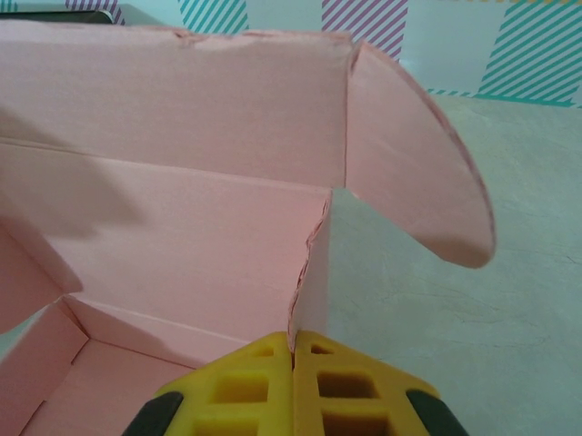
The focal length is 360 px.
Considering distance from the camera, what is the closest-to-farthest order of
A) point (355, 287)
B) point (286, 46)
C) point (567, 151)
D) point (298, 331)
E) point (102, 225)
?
point (286, 46), point (298, 331), point (102, 225), point (355, 287), point (567, 151)

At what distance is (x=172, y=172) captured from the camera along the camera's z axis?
3.72 inches

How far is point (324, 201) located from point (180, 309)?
3.69 inches

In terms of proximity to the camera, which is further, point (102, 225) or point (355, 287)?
point (355, 287)

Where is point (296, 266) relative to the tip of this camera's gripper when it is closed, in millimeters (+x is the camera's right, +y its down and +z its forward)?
(2, -21, 14)

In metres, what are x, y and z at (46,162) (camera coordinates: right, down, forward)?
(-0.074, -0.018, 0.109)

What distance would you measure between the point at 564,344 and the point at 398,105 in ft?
0.676

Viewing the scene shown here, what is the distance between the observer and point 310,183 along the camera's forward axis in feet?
0.273

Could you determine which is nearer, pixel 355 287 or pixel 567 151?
pixel 355 287

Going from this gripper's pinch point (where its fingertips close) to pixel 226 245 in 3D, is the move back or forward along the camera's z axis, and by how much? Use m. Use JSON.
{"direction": "forward", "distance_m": 0.018}

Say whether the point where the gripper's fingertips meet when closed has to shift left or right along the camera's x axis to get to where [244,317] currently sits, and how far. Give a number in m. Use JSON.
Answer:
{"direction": "left", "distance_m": 0.018}

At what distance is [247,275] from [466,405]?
14.0 centimetres

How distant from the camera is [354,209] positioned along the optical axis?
0.270 metres

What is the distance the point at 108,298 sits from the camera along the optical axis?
164 millimetres

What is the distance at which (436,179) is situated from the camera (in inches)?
2.64

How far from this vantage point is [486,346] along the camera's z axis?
0.642 feet

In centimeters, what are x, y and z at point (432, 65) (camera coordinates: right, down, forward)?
(15.5, -16.3, 37.7)

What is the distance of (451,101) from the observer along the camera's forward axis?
0.357m

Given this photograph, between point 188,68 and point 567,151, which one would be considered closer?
point 188,68

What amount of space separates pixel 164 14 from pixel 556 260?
0.466 meters

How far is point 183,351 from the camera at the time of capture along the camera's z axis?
178 mm

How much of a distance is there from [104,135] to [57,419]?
6.72 inches

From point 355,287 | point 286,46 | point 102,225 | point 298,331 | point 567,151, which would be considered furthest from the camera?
point 567,151

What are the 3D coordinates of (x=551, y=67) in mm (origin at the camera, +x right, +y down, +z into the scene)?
(258, -148, 344)

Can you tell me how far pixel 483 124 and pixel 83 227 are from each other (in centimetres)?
33.9

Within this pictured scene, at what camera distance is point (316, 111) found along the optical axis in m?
0.069

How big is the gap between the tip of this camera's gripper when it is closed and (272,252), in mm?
29
